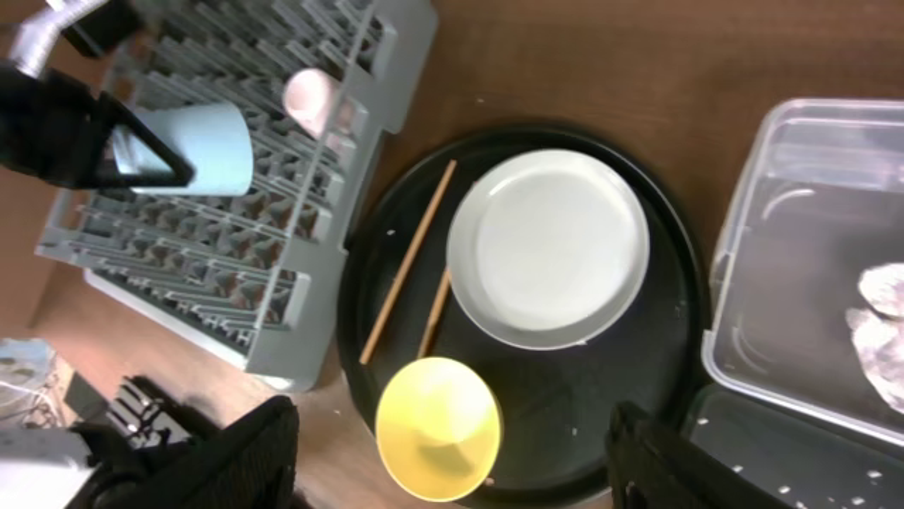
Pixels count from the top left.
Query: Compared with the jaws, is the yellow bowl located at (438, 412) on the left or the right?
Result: Easy: left.
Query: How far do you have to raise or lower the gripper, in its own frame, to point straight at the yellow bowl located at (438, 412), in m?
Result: Go 0.254 m down.
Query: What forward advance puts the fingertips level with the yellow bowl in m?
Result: Around 0.269 m to go.
